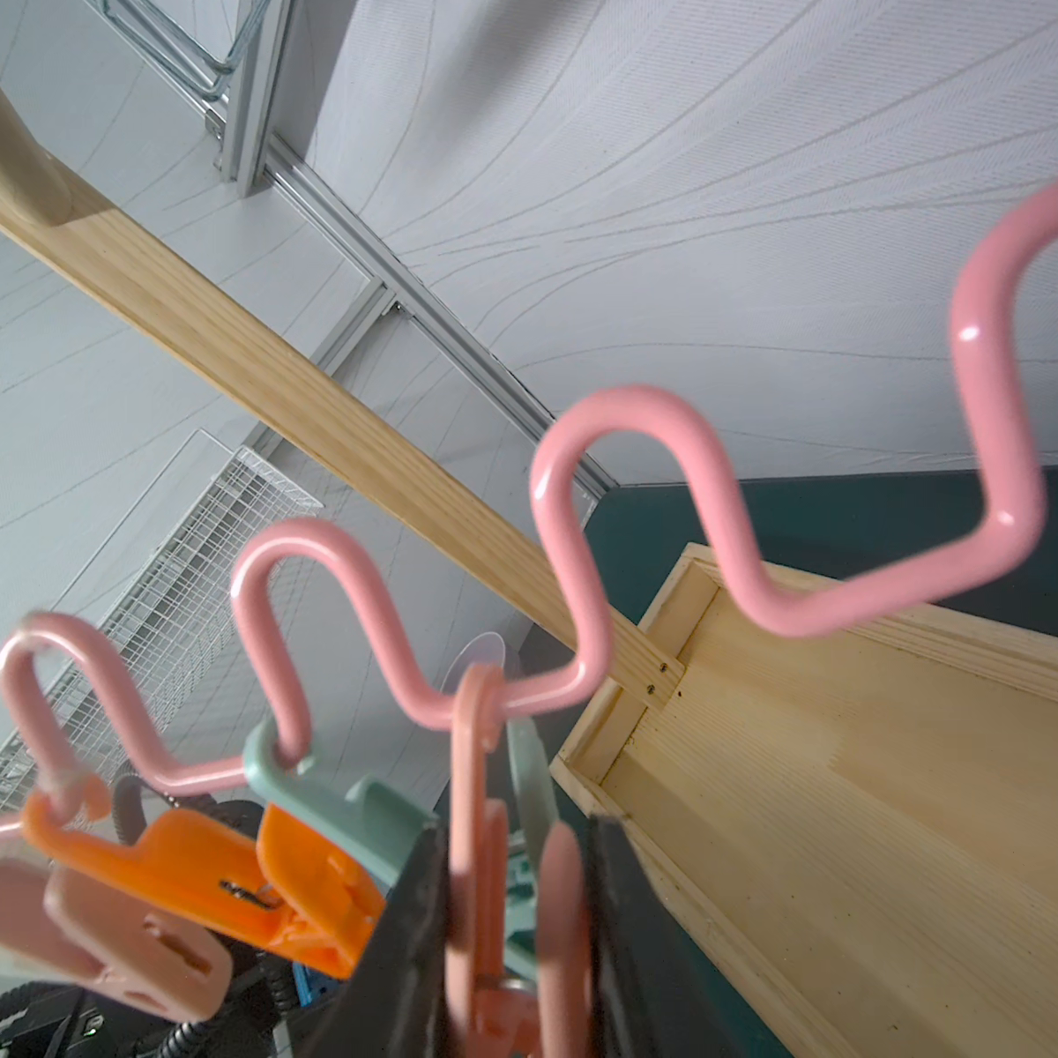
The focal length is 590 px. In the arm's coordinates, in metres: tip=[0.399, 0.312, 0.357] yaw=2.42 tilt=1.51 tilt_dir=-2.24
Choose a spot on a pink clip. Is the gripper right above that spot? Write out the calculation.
Pink clip: at (473, 880)
Going straight down, the gripper lands at: (513, 855)
Error right in the image: about 0.001 m
Error up in the image: about -0.009 m
Image right, in the arm's axes = (cos(yaw), sin(yaw)) = (cos(2.42), sin(2.42)) = (-0.751, 0.661)
Image up, in the arm's axes = (-sin(yaw), cos(yaw)) = (-0.661, -0.751)
Move = error right * image right + error up * image up = 0.001 * (-0.751, 0.661) + (-0.009) * (-0.661, -0.751) = (0.005, 0.007) m
Target = tip + move = (0.399, 0.312) + (0.005, 0.007) = (0.404, 0.319) m
Length of the move = sqrt(0.005^2 + 0.007^2) = 0.009 m
Lined up (within 0.02 m)? 0.009 < 0.02, so yes
